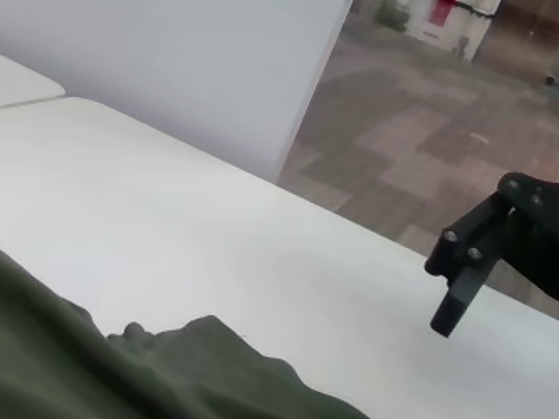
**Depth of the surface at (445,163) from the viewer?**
4718 mm

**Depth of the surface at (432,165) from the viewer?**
4619 mm

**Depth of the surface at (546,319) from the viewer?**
836 mm

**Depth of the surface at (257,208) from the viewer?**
817 mm

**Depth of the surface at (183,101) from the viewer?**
947 mm

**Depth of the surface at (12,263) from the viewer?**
528 mm

